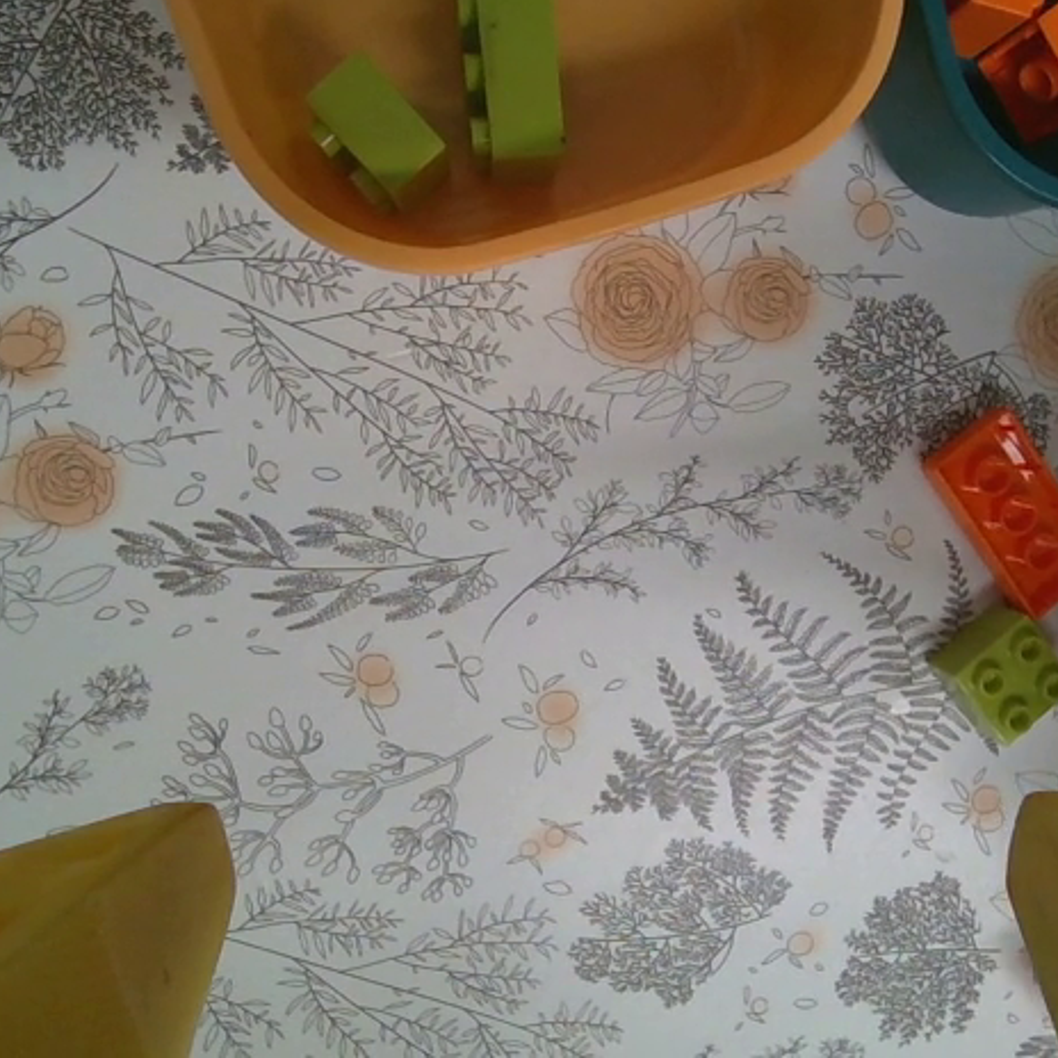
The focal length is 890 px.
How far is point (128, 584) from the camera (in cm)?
25.9
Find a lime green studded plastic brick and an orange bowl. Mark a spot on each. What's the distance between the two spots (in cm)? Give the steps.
Lime green studded plastic brick: pixel (1002, 671), depth ≈ 27.9 cm
Orange bowl: pixel (714, 76), depth ≈ 26.4 cm
Difference across the image ≈ 20.3 cm
Depth difference = 27.9 - 26.4 = 1.5 cm
Total distance = sqrt(difference across the image^2 + depth difference^2) = sqrt(20.3^2 + 1.5^2) = 20.4 cm
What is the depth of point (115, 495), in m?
0.256
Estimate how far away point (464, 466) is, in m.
0.270
